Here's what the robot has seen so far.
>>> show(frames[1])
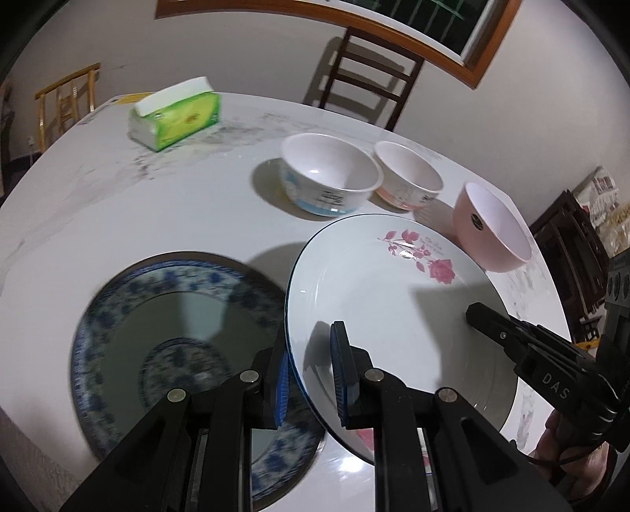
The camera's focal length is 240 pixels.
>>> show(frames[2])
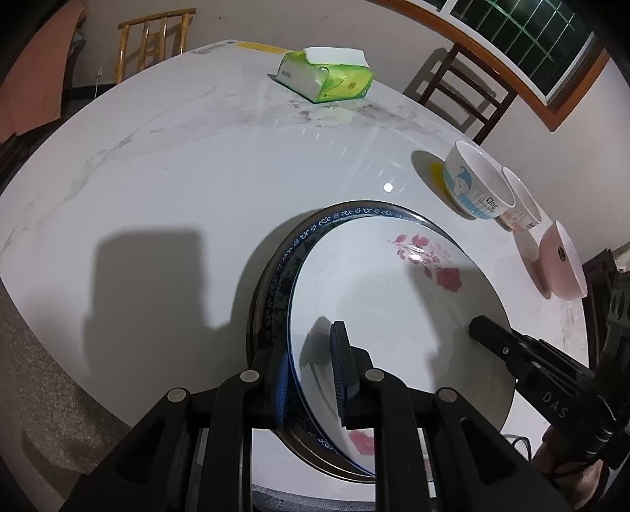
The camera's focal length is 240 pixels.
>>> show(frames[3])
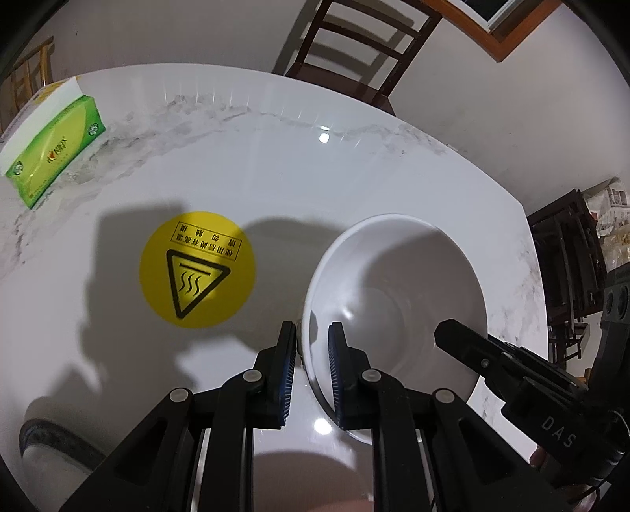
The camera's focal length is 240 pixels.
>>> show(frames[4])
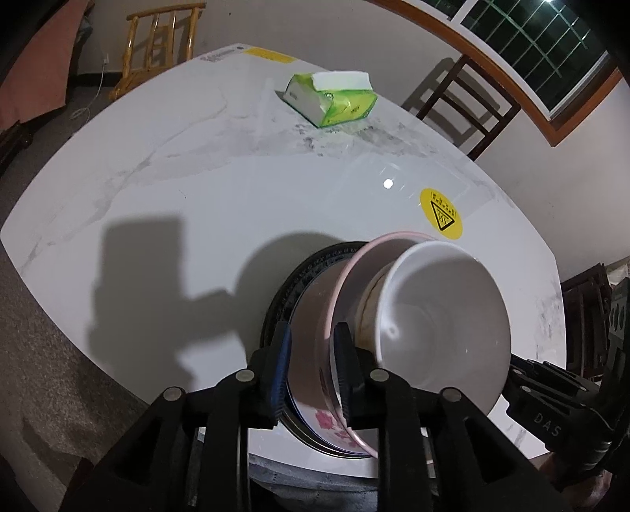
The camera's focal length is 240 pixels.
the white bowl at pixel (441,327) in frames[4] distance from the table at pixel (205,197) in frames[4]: 25.0 cm
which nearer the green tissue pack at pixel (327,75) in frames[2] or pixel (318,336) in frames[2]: pixel (318,336) in frames[2]
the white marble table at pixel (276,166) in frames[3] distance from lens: 23.1 cm
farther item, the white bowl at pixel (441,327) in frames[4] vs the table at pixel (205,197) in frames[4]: the table
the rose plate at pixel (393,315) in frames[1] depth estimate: 15.6 cm
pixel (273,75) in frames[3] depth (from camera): 28.9 cm
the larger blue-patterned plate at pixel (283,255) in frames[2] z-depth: 13.7 cm
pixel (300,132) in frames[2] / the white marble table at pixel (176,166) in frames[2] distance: 14.2 cm
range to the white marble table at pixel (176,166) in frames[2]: 18.2 cm
